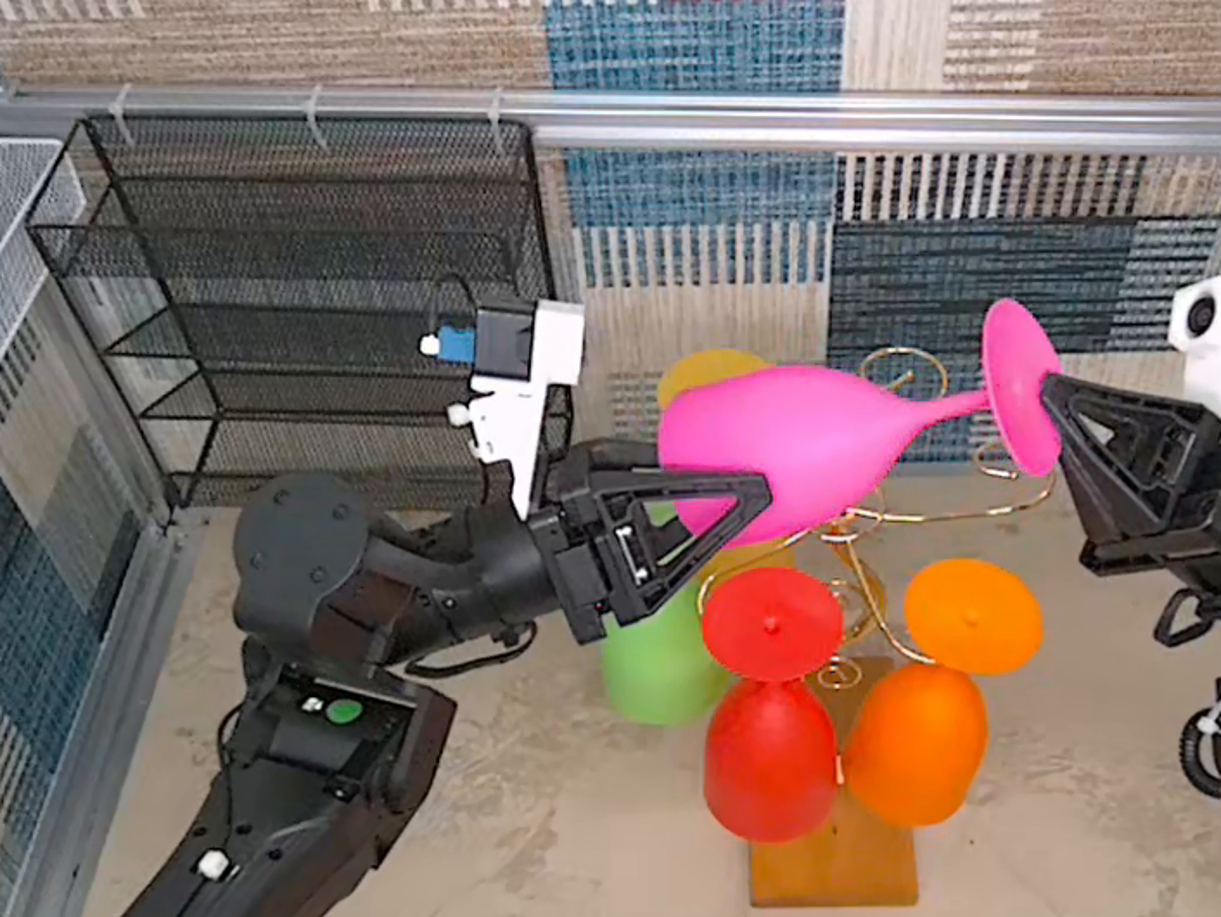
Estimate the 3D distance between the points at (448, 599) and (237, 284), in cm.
65.2
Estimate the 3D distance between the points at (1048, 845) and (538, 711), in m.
0.416
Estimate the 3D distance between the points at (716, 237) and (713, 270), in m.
0.032
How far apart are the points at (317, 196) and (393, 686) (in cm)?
61.4
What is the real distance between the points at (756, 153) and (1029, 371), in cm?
52.4
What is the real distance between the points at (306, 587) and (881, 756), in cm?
38.5
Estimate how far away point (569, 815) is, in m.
1.006
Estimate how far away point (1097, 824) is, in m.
1.007
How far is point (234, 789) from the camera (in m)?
0.544
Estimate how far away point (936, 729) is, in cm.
76.0
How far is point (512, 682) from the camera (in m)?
1.088
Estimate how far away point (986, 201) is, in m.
1.066
